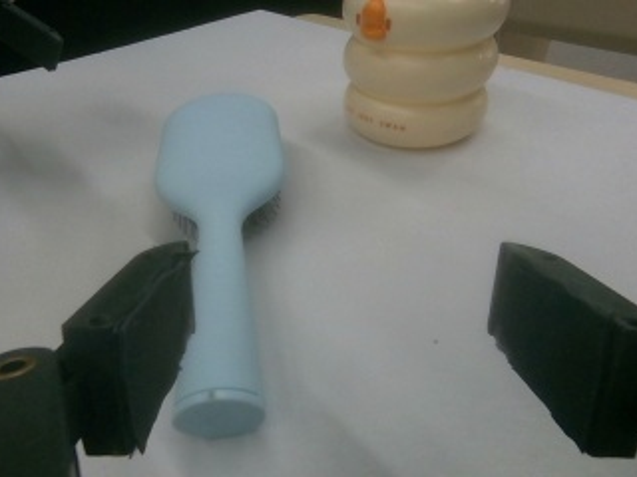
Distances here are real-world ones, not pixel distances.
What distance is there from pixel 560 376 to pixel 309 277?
0.481 ft

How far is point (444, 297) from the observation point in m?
0.203

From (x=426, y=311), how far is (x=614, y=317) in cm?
13.1

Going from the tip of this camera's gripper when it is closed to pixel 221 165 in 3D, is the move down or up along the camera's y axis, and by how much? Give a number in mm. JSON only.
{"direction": "up", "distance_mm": 44}

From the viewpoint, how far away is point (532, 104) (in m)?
0.353

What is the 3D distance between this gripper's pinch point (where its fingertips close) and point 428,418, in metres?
0.084

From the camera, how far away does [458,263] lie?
0.220 metres

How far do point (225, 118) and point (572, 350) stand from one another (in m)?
0.222

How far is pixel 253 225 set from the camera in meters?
0.247

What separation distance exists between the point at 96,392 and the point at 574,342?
7.8cm

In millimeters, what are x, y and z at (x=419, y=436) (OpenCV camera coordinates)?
(36, 71, 155)

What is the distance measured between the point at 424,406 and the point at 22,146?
1.141ft

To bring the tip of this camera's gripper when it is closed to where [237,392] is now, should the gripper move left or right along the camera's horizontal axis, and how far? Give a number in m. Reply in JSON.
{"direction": "left", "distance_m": 0.030}

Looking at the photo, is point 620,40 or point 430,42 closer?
point 430,42

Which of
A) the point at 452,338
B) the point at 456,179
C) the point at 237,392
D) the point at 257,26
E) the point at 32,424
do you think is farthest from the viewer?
the point at 257,26

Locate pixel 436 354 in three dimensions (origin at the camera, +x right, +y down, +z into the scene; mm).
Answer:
(49, 48, 180)

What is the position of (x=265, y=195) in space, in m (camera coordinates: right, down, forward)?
(-0.027, -0.022, 0.221)

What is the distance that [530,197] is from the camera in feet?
0.848

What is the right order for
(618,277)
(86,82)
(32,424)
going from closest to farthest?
(32,424) < (618,277) < (86,82)

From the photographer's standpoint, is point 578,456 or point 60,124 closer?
point 578,456

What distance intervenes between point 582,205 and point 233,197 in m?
0.197

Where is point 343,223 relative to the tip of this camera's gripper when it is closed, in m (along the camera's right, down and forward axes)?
(0.009, -0.015, 0.133)

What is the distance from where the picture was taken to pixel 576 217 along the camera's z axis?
0.799 ft

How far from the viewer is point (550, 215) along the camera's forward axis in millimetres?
246

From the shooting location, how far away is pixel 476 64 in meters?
0.268

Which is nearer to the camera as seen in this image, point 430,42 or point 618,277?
point 618,277

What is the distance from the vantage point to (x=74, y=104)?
38.8 cm
